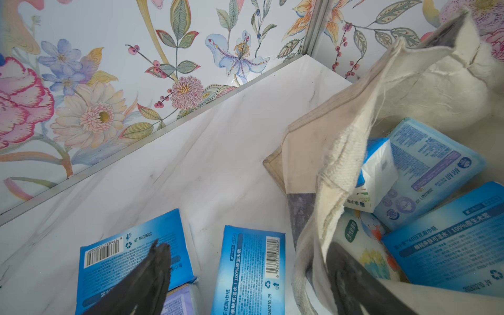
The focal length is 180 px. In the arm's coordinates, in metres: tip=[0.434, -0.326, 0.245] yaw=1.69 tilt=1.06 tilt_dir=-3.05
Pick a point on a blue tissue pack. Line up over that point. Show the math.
Blue tissue pack: pixel (251, 277)
Where the gripper would land: (243, 269)
Gap right in the image ~ 0.009 m
Gap up in the image ~ -0.007 m
Image right, in the arm's axes = (cos(yaw), sin(yaw)) = (cos(1.69), sin(1.69)) = (-0.119, 0.993)
Image up, in the arm's axes = (-sin(yaw), cos(yaw)) = (-0.993, -0.119)
Move = gap right * image right + gap up * image up = 0.009 * (-0.119, 0.993) + (-0.007) * (-0.993, -0.119) = (0.006, 0.010) m
Goal = tip + move = (0.434, -0.326) + (0.006, 0.010) = (0.440, -0.316) m
Distance to move = sqrt(0.006**2 + 0.010**2) = 0.012 m
Lined up before moving (within 0.02 m)? 0.012 < 0.02, so yes
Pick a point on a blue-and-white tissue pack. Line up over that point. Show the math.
Blue-and-white tissue pack: pixel (436, 164)
Where the gripper would land: (243, 269)
Gap right in the image ~ 0.241 m
Gap up in the image ~ 0.103 m
Image right, in the arm's axes = (cos(yaw), sin(yaw)) = (cos(1.69), sin(1.69)) = (-0.119, 0.993)
Image up, in the arm's axes = (-sin(yaw), cos(yaw)) = (-0.993, -0.119)
Move = gap right * image right + gap up * image up = 0.241 * (-0.119, 0.993) + 0.103 * (-0.993, -0.119) = (-0.131, 0.227) m
Goal = tip + move = (0.434, -0.326) + (-0.131, 0.227) = (0.303, -0.099) m
Distance to move = sqrt((-0.131)**2 + 0.227**2) = 0.262 m
Lined up before moving (within 0.02 m)? 0.262 >= 0.02, so no
